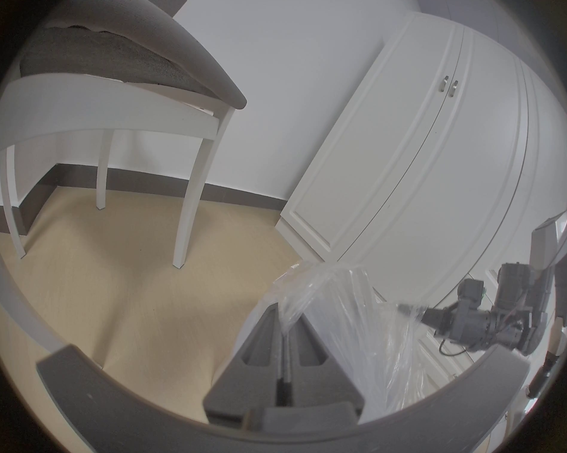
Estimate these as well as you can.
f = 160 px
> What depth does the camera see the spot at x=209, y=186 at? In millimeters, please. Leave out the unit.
706
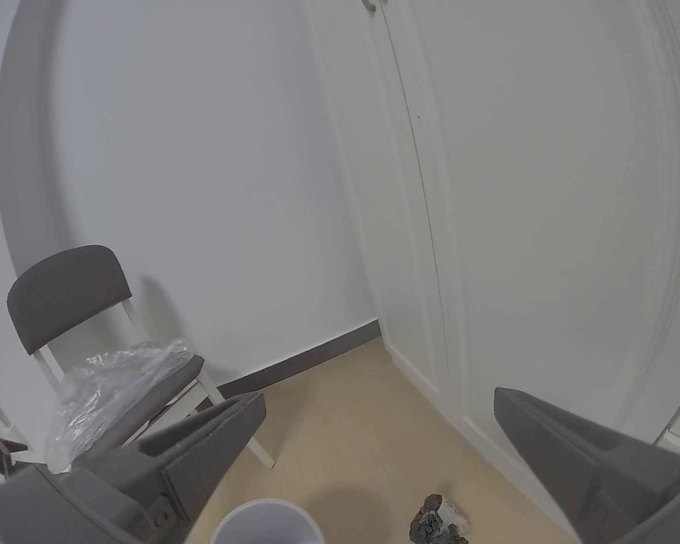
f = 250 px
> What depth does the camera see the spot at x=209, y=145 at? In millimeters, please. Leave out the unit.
763
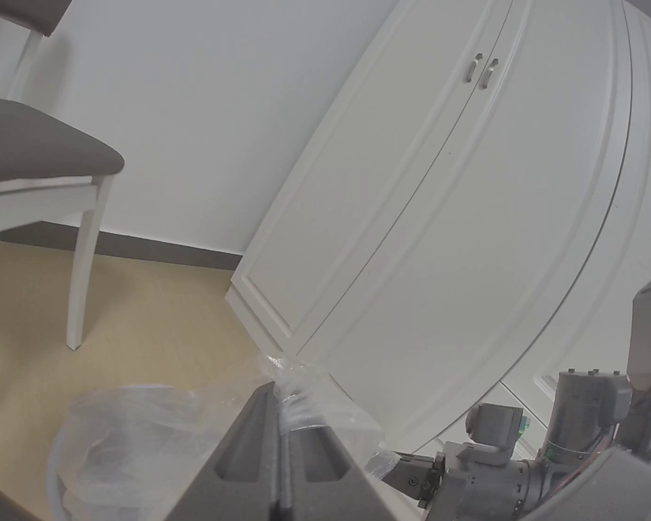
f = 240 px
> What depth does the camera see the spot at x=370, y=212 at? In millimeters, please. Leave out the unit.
621
